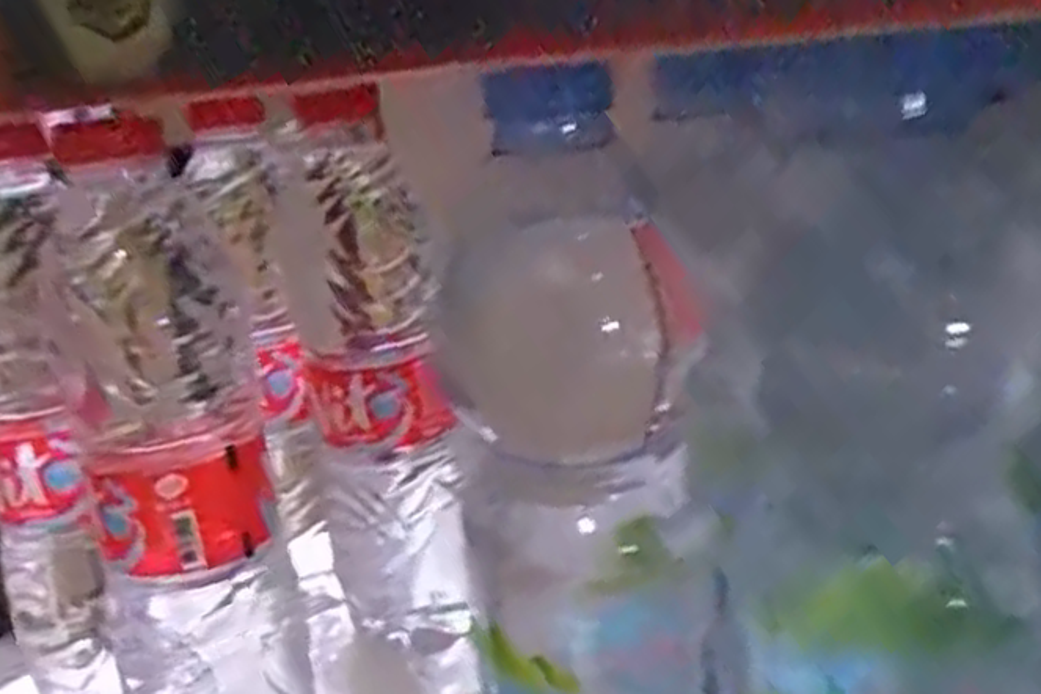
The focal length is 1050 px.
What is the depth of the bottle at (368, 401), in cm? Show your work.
Opposite edges: (326, 89), (425, 650)
Physical size ≈ 21.9 cm
Size in pixels = √((425 - 326)² + (650 - 89)²) = 570 px
Distance = focal length × physical size / size in pixels = 1050 × 21.9 / 570 = 40.3 cm
